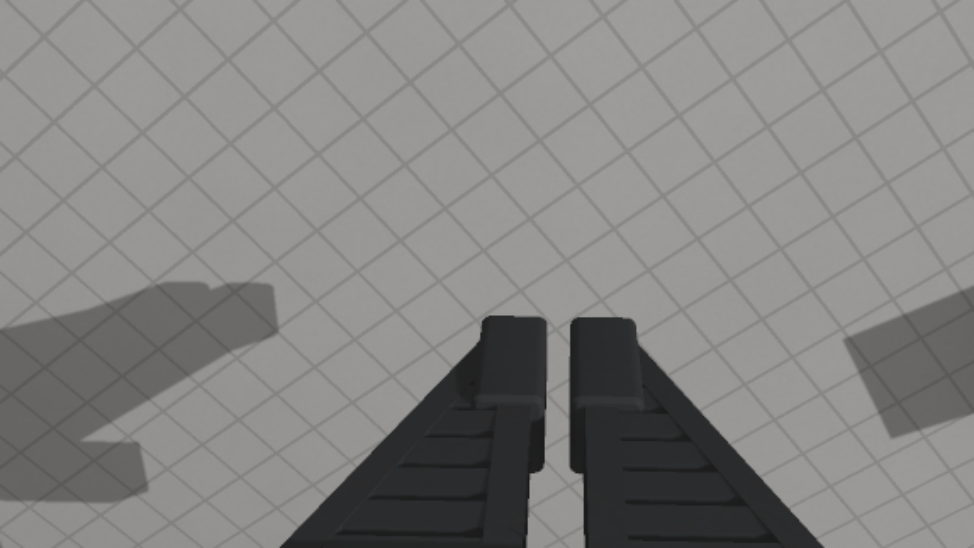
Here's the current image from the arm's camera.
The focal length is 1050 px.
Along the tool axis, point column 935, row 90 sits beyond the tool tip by 0.041 m.
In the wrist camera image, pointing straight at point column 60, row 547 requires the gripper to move down.
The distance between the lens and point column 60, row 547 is 0.190 m.
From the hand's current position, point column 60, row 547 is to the left.
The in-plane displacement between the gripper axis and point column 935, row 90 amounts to 0.051 m right and 0.016 m up.
